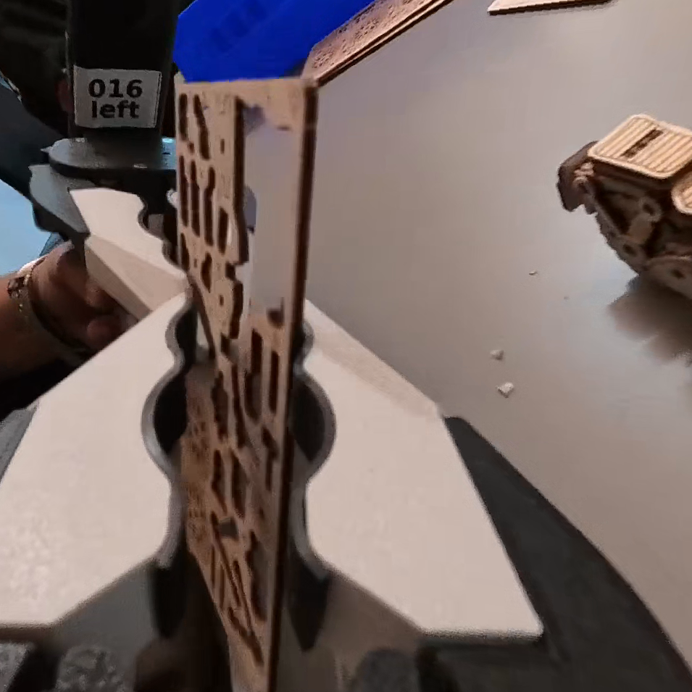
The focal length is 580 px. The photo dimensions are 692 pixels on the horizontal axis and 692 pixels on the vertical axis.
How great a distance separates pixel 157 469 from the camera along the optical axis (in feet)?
0.261

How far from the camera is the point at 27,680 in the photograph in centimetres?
5.5

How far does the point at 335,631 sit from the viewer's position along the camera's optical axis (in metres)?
0.074

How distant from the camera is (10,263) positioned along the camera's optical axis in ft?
13.694

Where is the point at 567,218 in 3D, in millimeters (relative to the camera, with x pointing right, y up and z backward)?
(76, 45, -229)

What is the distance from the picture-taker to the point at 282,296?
4.44 inches

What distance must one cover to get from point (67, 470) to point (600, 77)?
0.896 feet

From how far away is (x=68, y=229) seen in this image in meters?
0.191

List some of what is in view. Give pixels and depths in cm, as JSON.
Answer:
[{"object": "wooden parts sheet", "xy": [242, 376], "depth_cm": 13.4}]

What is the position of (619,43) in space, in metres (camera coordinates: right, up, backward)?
(0.112, 0.129, -0.278)

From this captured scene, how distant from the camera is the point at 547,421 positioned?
7.14 inches

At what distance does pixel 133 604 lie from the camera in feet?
0.213
